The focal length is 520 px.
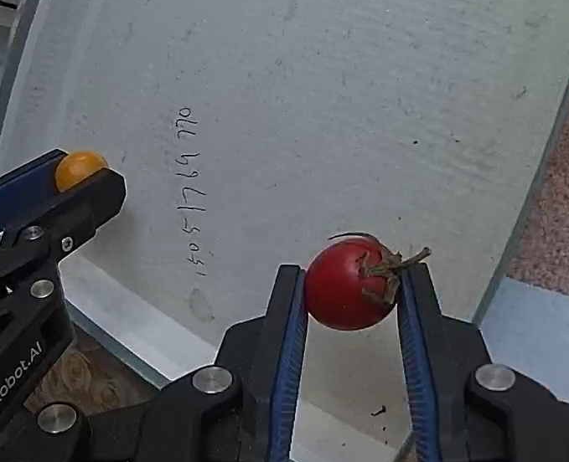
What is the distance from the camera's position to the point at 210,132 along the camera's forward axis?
0.184 meters

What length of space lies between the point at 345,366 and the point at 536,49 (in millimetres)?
120

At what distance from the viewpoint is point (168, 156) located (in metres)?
0.194

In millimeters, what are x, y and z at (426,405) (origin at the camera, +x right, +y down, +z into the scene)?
(21, 28, 75)

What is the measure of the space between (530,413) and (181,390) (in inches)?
2.10

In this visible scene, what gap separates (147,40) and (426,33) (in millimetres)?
114

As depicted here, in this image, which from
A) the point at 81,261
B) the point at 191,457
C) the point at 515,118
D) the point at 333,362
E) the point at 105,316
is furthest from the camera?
the point at 81,261

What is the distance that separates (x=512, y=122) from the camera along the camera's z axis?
0.139m

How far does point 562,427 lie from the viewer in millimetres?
63

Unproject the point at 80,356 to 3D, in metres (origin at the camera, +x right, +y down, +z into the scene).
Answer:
(-0.100, 0.063, 0.233)

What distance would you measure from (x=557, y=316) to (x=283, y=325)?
3.78 inches

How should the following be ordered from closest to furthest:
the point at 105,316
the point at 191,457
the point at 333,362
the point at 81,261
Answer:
the point at 191,457, the point at 333,362, the point at 105,316, the point at 81,261

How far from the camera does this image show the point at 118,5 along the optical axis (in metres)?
0.203

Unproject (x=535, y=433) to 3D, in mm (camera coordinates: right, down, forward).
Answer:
(34, 30, 62)

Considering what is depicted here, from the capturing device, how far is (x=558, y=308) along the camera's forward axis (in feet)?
0.465

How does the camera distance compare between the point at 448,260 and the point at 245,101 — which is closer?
the point at 448,260

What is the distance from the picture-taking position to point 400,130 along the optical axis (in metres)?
0.154

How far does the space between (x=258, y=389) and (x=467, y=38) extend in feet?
0.392

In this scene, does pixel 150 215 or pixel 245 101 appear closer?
pixel 245 101

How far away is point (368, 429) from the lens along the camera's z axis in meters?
0.171

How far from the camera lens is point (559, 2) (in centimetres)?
12.8

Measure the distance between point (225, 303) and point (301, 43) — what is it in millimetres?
97

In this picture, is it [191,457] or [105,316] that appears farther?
[105,316]
